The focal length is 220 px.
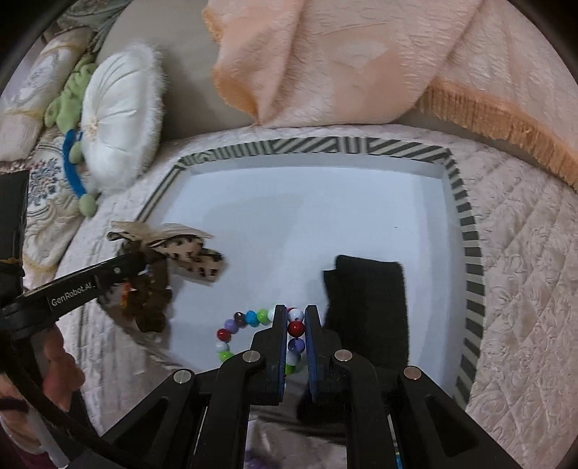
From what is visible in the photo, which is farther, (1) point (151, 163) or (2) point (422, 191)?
(1) point (151, 163)

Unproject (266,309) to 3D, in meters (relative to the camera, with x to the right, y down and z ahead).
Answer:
(-0.017, 0.039, 0.158)

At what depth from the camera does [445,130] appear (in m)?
0.204

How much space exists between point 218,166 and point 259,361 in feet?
0.846

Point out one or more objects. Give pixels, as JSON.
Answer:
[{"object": "peach fringed blanket", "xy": [343, 61]}, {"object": "multicoloured bead bracelet", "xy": [249, 319]}, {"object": "round white cushion", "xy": [119, 119]}]

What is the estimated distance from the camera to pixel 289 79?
24.3 centimetres

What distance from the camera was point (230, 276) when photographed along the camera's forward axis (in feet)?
0.594

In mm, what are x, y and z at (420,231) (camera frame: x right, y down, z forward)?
(103, -20, 154)

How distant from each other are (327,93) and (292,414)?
1.107 ft

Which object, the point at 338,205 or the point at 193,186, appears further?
the point at 193,186

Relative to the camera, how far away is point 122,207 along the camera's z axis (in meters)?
0.344

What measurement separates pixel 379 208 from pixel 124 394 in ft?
1.007

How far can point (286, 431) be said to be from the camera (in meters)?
0.111

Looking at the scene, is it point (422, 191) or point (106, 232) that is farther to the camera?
point (106, 232)

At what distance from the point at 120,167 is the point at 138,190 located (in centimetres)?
7.8

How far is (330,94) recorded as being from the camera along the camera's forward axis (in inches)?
9.20

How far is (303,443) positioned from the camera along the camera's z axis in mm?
104

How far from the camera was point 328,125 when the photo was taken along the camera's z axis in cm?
27.3
